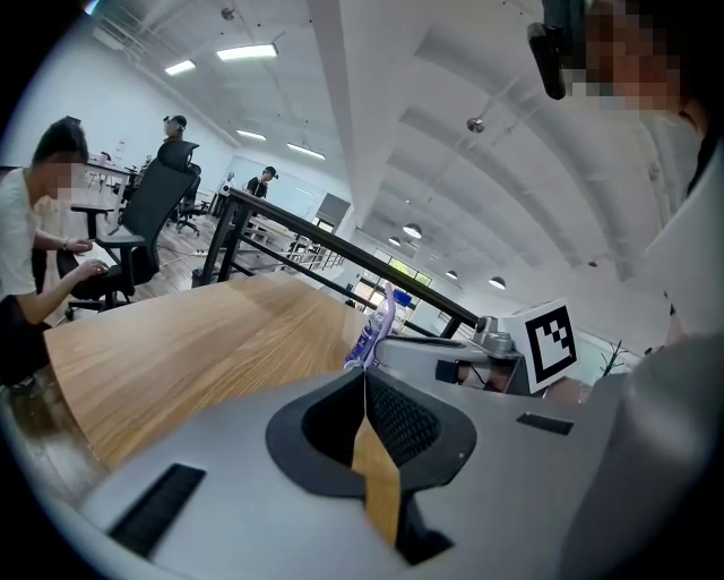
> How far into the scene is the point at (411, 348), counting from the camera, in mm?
153 mm
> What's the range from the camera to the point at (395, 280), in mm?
950 mm
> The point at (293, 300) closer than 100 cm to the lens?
Yes
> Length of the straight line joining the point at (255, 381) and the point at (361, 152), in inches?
120.1 in
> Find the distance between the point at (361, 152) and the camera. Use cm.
225.3 cm
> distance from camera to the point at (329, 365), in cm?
35.1 cm
